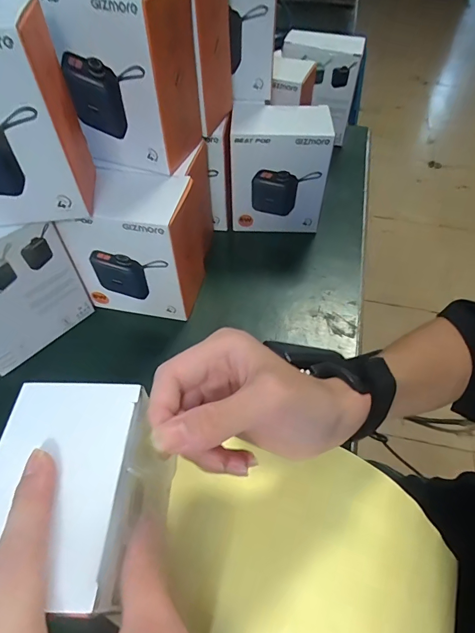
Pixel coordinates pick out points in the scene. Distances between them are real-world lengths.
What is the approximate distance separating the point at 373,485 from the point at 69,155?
0.310 m

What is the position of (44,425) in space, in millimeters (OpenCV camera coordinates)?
(-94, 54, 189)

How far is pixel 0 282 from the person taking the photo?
291 millimetres

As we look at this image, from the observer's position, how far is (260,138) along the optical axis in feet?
1.197

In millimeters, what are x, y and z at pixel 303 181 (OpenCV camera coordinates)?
(68, -136, 397)

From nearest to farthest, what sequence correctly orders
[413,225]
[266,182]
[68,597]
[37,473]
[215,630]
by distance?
[68,597] < [37,473] < [215,630] < [266,182] < [413,225]

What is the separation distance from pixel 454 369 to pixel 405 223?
149.9 cm

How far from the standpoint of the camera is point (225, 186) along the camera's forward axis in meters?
0.408

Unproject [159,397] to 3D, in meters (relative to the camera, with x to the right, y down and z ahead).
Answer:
(-0.038, 0.041, 0.190)

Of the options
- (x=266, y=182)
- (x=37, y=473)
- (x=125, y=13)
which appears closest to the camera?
(x=37, y=473)

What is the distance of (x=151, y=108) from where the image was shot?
11.17 inches

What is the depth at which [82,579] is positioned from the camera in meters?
0.148

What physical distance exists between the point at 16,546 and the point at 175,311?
23.6 cm

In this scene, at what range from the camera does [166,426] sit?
17.6 cm

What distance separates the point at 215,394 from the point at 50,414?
0.083m

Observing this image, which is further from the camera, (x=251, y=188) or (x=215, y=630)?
(x=251, y=188)

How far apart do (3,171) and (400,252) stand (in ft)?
5.485

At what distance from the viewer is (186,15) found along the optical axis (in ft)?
0.928

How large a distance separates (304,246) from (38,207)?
0.938ft

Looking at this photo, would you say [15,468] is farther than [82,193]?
No

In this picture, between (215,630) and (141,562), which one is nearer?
(141,562)

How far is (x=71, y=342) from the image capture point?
381 millimetres

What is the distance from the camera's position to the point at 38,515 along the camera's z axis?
6.19 inches
